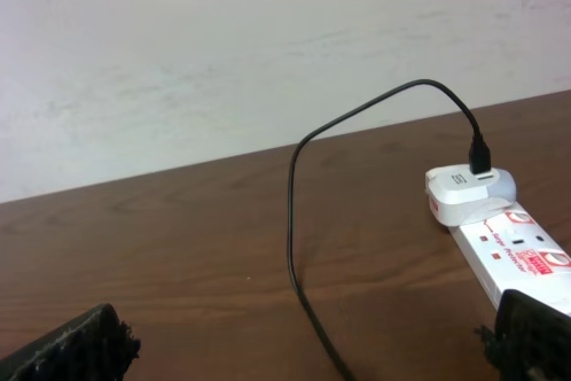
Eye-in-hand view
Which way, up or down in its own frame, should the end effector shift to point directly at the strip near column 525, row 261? Down.
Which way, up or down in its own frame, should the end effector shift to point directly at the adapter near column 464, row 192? Down.
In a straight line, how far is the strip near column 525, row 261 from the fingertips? 24.8 centimeters.
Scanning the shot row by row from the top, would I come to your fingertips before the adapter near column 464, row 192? No.
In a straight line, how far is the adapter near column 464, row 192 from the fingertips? 26.6 centimeters.
